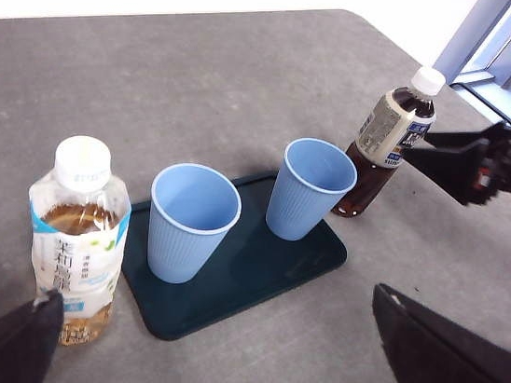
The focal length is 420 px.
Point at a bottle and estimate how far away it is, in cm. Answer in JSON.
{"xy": [80, 208], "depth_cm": 26.0}
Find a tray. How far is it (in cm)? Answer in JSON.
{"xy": [255, 266], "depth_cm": 49.1}
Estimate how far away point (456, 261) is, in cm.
59.6
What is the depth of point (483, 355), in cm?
8.1
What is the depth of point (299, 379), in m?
0.419
